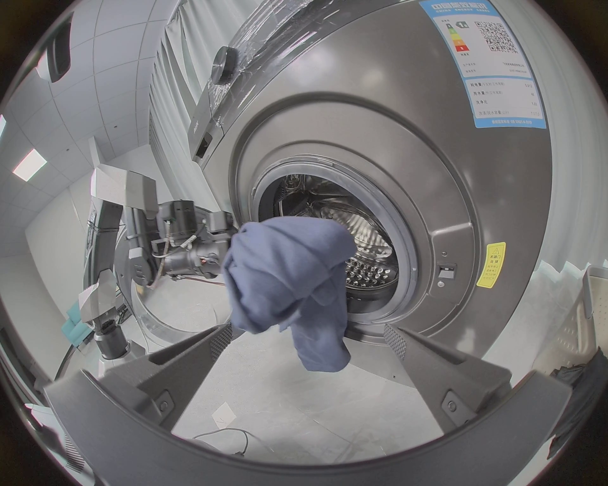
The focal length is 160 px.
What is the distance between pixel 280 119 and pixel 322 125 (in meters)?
0.06

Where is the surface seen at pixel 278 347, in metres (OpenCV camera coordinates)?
(-0.116, 0.464, 0.644)

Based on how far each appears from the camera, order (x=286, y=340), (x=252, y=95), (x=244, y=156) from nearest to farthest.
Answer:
(x=252, y=95)
(x=244, y=156)
(x=286, y=340)

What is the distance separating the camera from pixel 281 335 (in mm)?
696

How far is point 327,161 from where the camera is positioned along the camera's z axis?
16.9 centimetres

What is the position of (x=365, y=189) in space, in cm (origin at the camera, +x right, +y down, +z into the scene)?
(6.2, -5.4, 15.9)

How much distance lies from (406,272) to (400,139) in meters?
0.14

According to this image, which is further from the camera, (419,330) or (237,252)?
(419,330)

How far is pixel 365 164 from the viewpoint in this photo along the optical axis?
0.486ft

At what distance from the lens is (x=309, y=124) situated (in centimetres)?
15.7

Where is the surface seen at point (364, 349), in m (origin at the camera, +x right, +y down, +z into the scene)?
(0.148, 0.264, 0.348)

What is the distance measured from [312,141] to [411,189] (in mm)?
117

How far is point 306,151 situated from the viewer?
0.18 metres

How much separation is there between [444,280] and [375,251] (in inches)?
15.32

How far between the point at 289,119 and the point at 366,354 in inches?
20.20

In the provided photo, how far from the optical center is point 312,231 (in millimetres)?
175

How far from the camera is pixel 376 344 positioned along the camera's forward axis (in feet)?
0.98

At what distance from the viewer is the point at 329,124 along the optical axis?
14.3cm

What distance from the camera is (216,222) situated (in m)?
0.23

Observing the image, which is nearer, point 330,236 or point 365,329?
point 330,236

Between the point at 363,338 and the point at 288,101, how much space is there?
43.1 centimetres

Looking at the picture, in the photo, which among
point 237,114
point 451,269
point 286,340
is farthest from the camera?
point 286,340

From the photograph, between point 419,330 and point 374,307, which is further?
point 374,307
